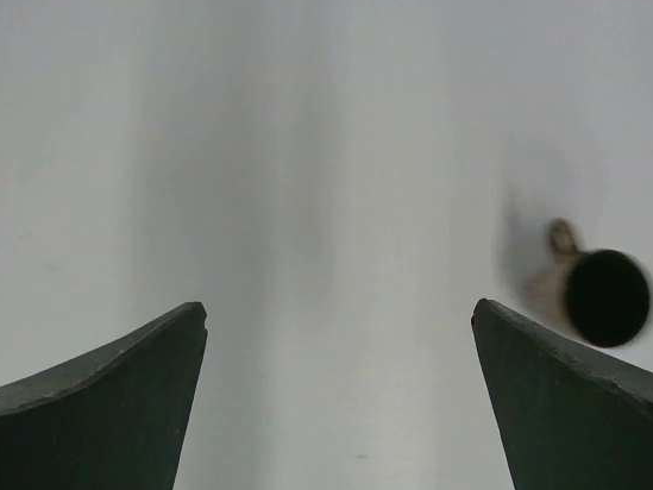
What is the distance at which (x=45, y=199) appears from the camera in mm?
393

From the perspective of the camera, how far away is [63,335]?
14.95 inches

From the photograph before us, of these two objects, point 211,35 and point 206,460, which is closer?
point 206,460

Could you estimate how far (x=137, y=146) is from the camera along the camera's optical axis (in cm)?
39.9

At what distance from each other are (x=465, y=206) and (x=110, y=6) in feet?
1.16

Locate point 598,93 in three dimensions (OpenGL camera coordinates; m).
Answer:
(0.246, 0.137, -0.412)

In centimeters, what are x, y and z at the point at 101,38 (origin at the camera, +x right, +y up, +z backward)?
(-19.4, 17.8, -40.9)

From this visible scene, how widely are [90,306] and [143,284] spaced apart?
0.04m

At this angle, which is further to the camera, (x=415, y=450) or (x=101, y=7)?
(x=101, y=7)

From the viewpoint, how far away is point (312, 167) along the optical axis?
0.40m

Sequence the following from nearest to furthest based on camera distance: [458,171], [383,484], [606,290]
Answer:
[606,290], [383,484], [458,171]

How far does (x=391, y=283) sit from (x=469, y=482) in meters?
0.17

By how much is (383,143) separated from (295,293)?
0.15 meters

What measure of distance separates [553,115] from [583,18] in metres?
0.10

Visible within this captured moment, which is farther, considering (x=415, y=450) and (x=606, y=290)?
(x=415, y=450)

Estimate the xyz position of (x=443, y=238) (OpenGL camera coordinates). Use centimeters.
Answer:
(9.9, 0.5, -39.3)

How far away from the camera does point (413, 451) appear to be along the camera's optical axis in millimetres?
371

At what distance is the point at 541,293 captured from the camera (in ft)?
1.13

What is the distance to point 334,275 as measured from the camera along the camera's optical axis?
0.39 metres

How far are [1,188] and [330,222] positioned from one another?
0.28 metres

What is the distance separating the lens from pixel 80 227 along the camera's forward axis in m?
0.39

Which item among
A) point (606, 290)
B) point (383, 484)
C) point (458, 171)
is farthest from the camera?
point (458, 171)

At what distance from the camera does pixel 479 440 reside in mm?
373
